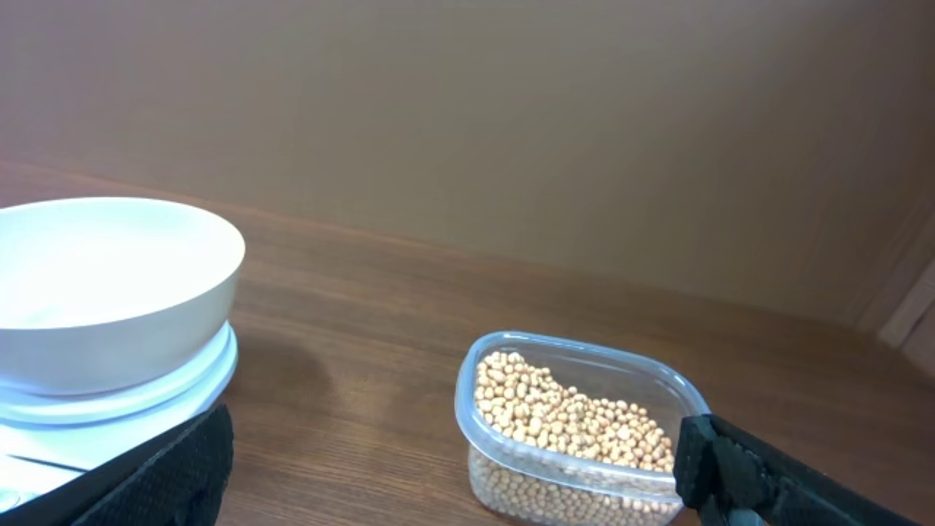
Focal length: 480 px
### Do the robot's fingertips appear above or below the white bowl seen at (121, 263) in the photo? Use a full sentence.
The robot's fingertips appear below the white bowl seen at (121, 263) in the photo.

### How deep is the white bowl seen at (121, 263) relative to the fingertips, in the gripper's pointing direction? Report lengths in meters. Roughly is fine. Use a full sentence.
Depth-wise, along the approach, the white bowl seen at (121, 263) lies in front of the fingers by 0.25 m.

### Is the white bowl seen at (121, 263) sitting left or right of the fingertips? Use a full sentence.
The white bowl seen at (121, 263) lies to the gripper's left.

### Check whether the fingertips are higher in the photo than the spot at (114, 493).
Yes.

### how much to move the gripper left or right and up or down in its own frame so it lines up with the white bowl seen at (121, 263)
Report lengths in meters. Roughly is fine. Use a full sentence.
Aligning the claw with the white bowl seen at (121, 263) in the gripper's own frame takes 0.26 m to the left and 0.08 m down.

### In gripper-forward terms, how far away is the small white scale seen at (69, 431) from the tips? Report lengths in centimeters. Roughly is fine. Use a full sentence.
Counting only the direction the gripper points, the small white scale seen at (69, 431) is ahead of the jaw tips by 13 cm.

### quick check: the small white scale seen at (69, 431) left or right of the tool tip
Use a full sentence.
To grasp the small white scale seen at (69, 431), the jaws have to slide left.

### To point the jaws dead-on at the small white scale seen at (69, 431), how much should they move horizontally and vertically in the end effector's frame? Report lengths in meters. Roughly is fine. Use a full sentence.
To center the small white scale seen at (69, 431) on the tool axis, the gripper moves 0.22 m to the left and 0.12 m down.

